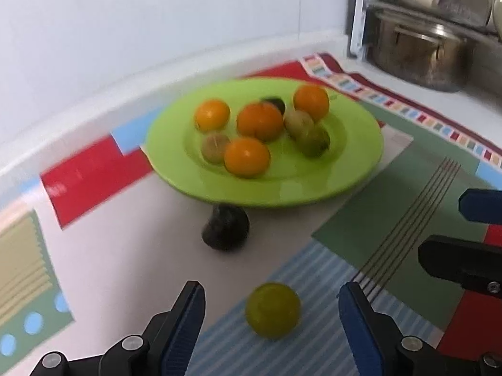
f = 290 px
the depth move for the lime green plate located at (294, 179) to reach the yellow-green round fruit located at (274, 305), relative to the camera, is closer
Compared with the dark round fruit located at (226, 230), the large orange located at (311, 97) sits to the right in the photo.
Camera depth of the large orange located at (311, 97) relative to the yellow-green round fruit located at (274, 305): farther.
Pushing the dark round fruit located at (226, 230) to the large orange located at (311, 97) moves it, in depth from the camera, farther
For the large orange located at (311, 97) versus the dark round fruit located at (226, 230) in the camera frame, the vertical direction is up.
